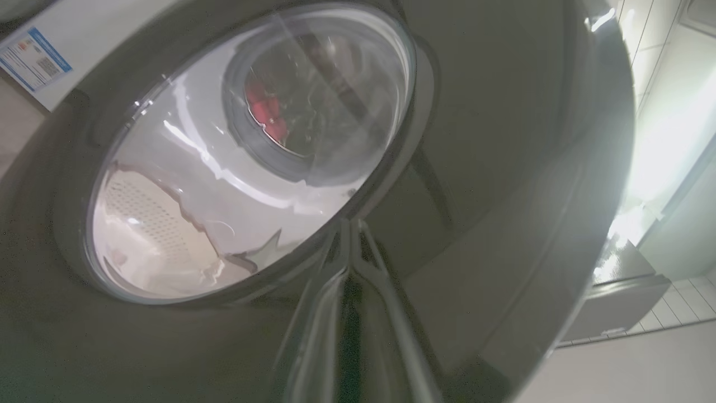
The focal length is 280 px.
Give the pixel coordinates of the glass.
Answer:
(268, 114)

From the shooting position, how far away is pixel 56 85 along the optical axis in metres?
0.43
